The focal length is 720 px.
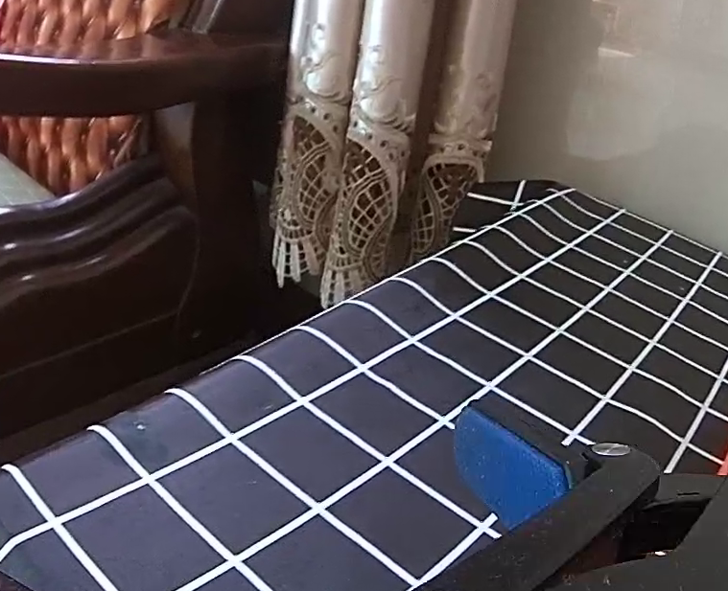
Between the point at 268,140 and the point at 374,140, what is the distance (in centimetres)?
15.4

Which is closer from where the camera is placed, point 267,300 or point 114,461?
point 114,461

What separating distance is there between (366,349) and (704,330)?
0.222 m

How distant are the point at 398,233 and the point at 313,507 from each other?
0.393 metres

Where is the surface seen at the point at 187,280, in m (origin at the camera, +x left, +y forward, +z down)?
(0.172, 0.685, -0.014)

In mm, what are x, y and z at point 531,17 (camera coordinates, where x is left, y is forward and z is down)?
(-158, 597, -242)

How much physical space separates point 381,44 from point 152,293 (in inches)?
12.46

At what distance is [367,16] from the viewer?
0.520 meters

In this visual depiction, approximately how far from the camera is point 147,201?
651mm

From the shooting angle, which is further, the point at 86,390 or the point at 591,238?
the point at 86,390

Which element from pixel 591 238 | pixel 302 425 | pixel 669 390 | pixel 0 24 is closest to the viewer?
pixel 302 425

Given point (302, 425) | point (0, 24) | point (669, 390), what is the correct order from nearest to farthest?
point (302, 425)
point (669, 390)
point (0, 24)

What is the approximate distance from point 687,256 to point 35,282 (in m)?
0.524

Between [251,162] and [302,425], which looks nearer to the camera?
[302,425]

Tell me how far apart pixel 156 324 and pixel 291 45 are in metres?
0.294

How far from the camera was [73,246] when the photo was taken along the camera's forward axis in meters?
0.591

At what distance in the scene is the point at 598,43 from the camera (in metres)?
0.570

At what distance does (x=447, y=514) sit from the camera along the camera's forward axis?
0.249 meters

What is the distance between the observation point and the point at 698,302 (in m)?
0.441

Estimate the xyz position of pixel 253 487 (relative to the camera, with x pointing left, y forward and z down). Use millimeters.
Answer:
(37, 243, 67)

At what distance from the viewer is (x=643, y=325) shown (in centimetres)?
40.2

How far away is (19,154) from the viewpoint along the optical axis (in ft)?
2.517

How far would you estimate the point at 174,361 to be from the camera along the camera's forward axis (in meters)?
0.690
